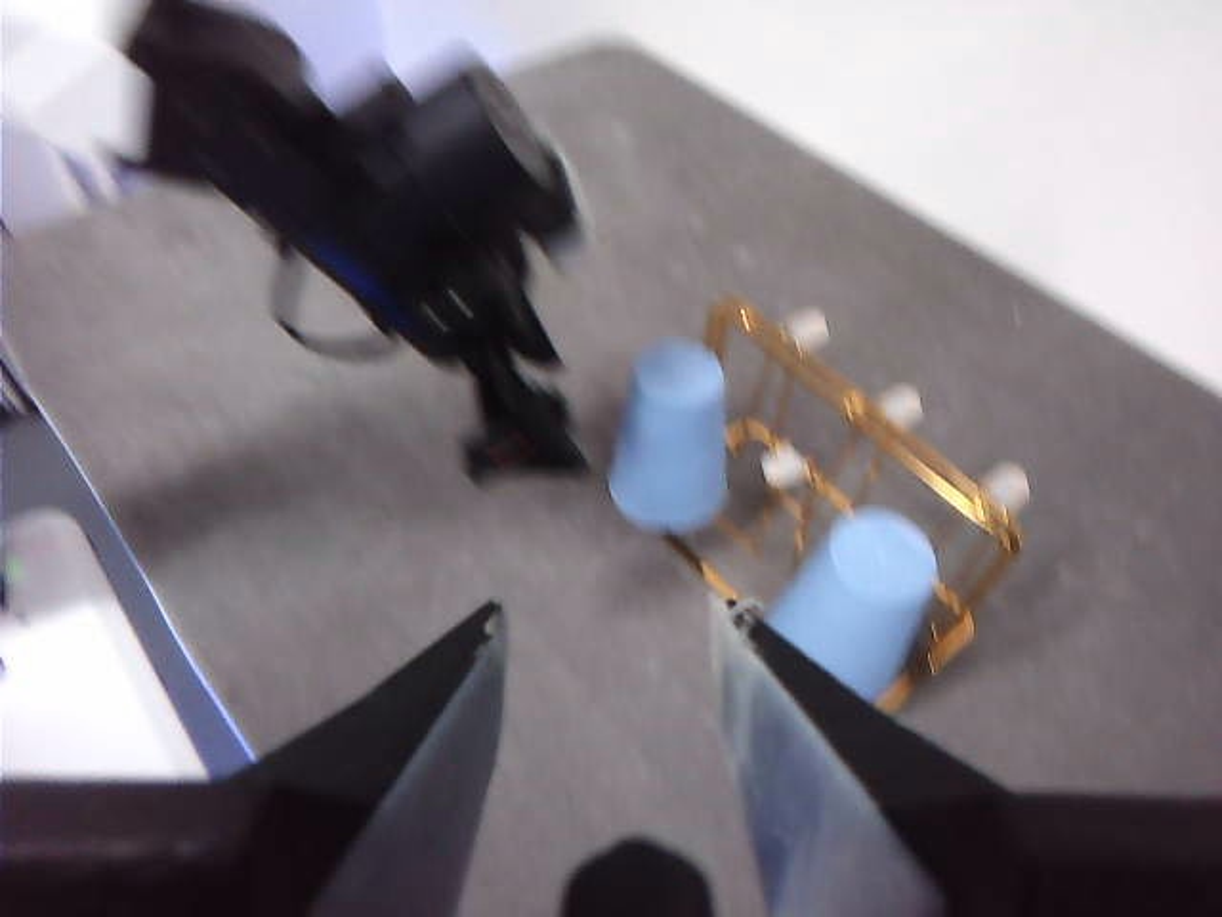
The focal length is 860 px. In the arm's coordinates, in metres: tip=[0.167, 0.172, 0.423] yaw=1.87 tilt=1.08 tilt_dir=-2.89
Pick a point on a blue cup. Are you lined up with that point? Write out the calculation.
Blue cup: at (669, 469)
Where the gripper would land if lowered straight down: below the image
Offset right in the image ~ 0.056 m
Offset up in the image ~ 0.280 m
Image right, in the arm's axes = (cos(yaw), sin(yaw)) = (cos(1.87), sin(1.87)) = (-0.295, 0.956)
Image up, in the arm's axes = (-sin(yaw), cos(yaw)) = (-0.956, -0.295)
Move = offset right * image right + offset up * image up = 0.056 * (-0.295, 0.956) + 0.280 * (-0.956, -0.295) = (-0.284, -0.029) m
New position = tip + move = (0.167, 0.172) + (-0.284, -0.029) = (-0.117, 0.143) m
Length of the move = sqrt((-0.284)**2 + (-0.029)**2) = 0.285 m
Lined up (within 0.02 m)? 0.285 >= 0.02, so no
